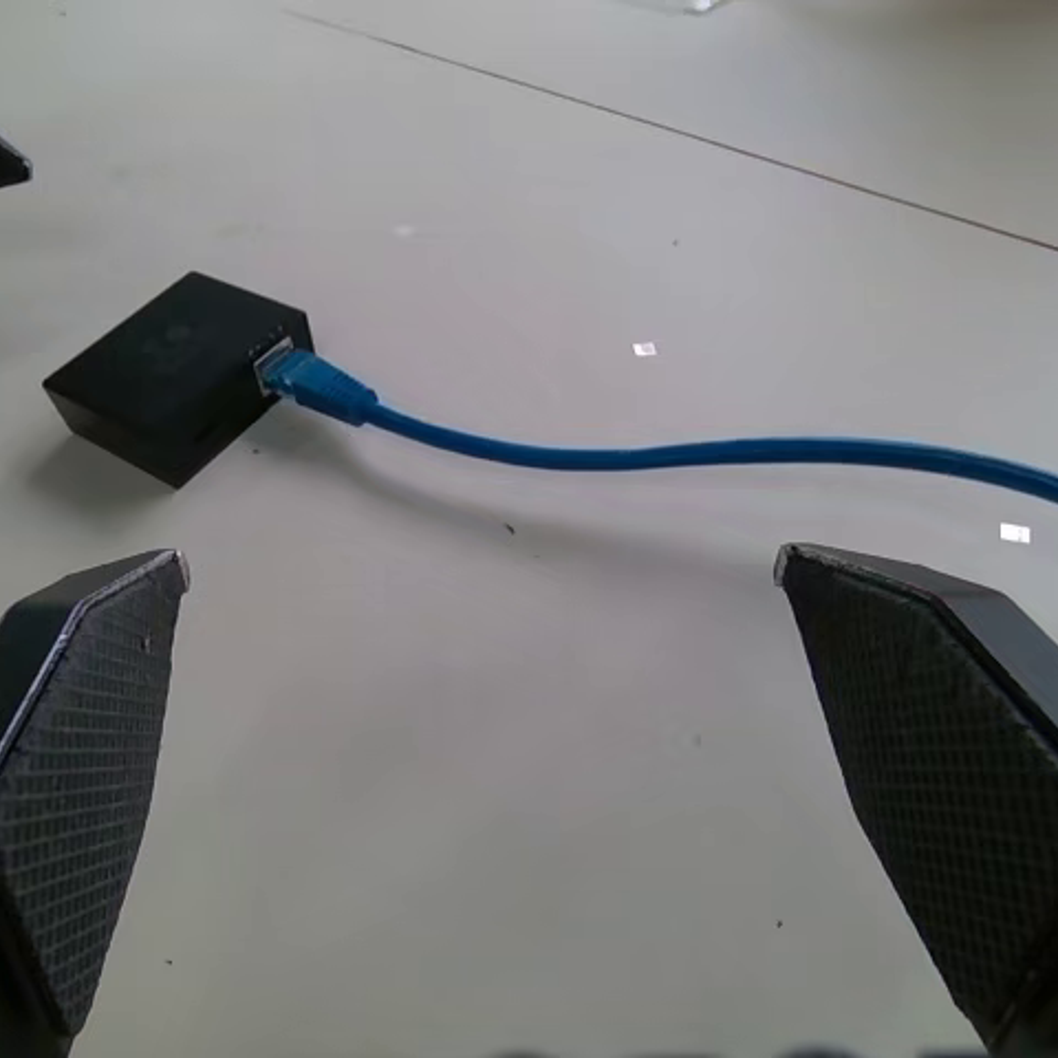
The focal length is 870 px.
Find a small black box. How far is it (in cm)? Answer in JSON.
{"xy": [162, 391], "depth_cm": 21.3}
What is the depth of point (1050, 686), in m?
0.065
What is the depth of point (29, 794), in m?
0.063
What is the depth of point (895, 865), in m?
0.077
